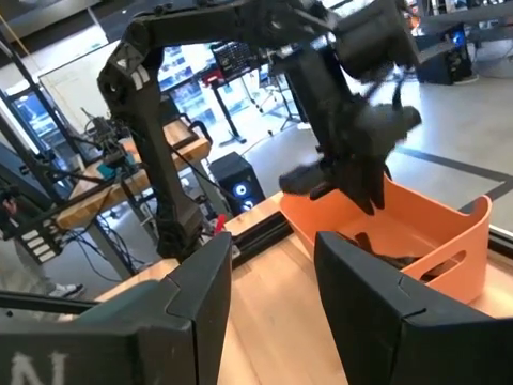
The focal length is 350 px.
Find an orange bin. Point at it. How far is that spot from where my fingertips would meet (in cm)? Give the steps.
Where the fingertips would meet: pixel (281, 248), depth ≈ 10.9 cm
Orange bin: pixel (417, 228), depth ≈ 52.8 cm
Forward = object depth − fingertip depth = 52.8 − 10.9 = 41.9 cm
Right of the fingertips ≈ 24.9 cm
Down from the fingertips ≈ 4.1 cm
Distance = √(forward² + right² + down²) = √(41.9² + 24.9² + 4.1²) = 48.9 cm
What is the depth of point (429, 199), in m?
0.48
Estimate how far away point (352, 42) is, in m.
0.34
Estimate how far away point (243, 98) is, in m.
4.61
